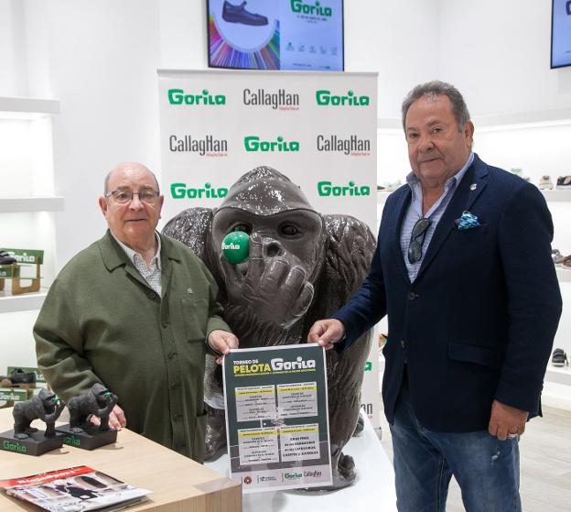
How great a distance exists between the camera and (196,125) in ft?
12.3

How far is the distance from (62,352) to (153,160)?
2986 mm

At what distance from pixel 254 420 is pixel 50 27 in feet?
10.3

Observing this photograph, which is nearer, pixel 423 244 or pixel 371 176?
pixel 423 244

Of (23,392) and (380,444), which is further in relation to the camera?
(23,392)

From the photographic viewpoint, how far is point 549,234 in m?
1.88

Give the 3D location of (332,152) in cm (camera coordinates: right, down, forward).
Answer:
(26, -57, 399)

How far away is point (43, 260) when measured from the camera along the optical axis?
4.53 m

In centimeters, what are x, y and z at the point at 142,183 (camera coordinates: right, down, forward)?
(-43, -22, 220)

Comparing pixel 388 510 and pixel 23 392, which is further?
pixel 23 392

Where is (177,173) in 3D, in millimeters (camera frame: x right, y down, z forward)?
(-559, -428, 3773)

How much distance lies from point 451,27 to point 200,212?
4.78 metres

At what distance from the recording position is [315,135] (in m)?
3.97

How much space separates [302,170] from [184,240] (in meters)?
1.42

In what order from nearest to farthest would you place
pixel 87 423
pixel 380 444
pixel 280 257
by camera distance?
pixel 87 423, pixel 280 257, pixel 380 444

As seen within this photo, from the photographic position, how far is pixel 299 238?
8.19 ft

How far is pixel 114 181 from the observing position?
2203 millimetres

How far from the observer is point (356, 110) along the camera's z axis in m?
3.99

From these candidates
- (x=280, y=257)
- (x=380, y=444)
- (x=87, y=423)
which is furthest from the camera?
(x=380, y=444)

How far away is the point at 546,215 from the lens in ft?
6.13

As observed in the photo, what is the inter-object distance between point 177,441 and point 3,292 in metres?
2.41

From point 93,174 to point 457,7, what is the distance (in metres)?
3.90

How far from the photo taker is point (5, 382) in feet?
13.6
